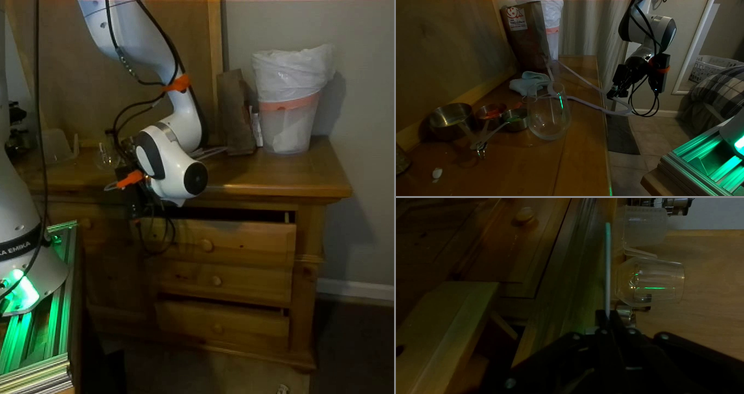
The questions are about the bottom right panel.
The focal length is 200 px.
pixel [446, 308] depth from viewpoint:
211 millimetres
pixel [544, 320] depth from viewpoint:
265 millimetres
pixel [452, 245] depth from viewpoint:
446 millimetres
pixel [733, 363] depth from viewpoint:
97 millimetres
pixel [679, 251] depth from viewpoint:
748 millimetres
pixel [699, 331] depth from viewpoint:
566 millimetres
